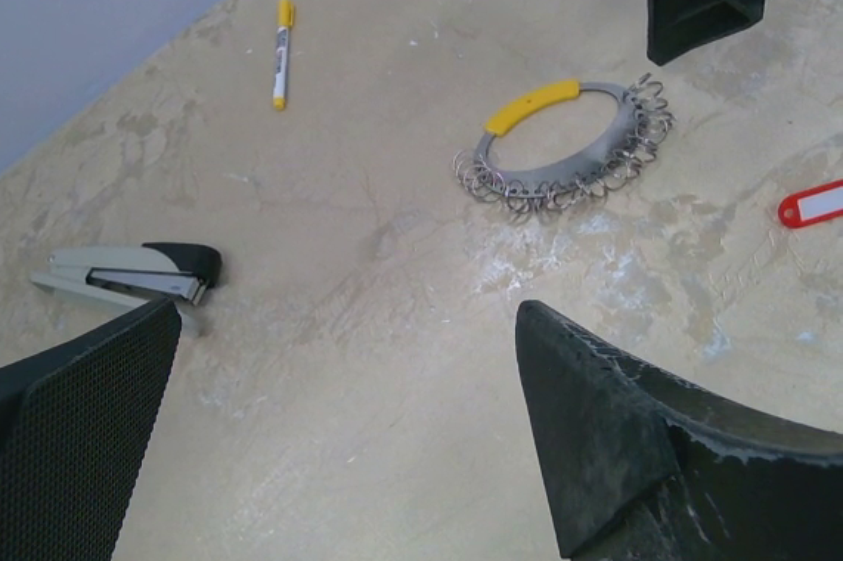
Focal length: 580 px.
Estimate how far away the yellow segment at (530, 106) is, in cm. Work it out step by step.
Real span: about 8.2 cm
Opposite edges: (486, 129), (580, 81)
Span in the image = sqrt((580 - 486)^2 + (129 - 81)^2) = 106 px
Depth = focal length * real span / span in the image = 580 * 8.2 / 106 = 44.9 cm
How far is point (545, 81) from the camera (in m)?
0.457
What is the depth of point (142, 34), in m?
0.586
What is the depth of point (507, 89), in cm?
46.1
